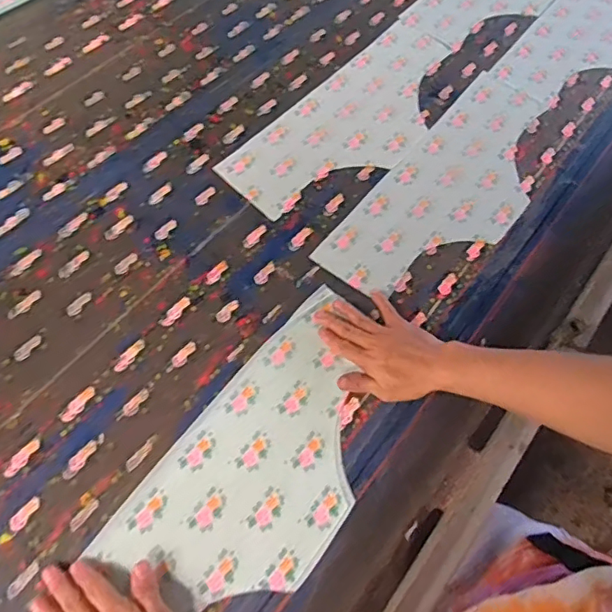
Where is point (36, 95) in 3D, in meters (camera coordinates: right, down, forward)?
(-0.427, -0.339, 0.838)

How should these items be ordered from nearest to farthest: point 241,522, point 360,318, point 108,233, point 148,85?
1. point 241,522
2. point 360,318
3. point 108,233
4. point 148,85

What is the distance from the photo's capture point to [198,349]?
26.58 inches

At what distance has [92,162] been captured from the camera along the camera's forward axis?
0.79m

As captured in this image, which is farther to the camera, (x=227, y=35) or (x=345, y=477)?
(x=227, y=35)

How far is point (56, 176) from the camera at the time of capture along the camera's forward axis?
2.562ft

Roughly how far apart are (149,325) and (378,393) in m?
0.30

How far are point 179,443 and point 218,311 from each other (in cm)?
16.8

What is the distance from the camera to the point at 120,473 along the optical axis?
616 mm

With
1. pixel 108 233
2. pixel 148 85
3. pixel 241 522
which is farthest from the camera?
pixel 148 85

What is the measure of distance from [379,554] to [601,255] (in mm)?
530

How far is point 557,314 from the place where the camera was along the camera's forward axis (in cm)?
78.8

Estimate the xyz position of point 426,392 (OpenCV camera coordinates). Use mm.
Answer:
(139, 96, 597)

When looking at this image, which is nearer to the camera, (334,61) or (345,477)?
(345,477)

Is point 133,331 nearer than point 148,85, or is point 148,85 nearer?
point 133,331

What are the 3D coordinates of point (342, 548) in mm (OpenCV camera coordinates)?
(43, 262, 596)

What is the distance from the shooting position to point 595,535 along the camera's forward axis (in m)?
1.37

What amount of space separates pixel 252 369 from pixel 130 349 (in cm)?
15.5

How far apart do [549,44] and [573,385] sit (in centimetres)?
72.0

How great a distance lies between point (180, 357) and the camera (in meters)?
0.67

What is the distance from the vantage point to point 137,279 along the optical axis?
71.2 cm

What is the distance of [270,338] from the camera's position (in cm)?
67.8

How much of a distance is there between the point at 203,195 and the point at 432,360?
0.41m
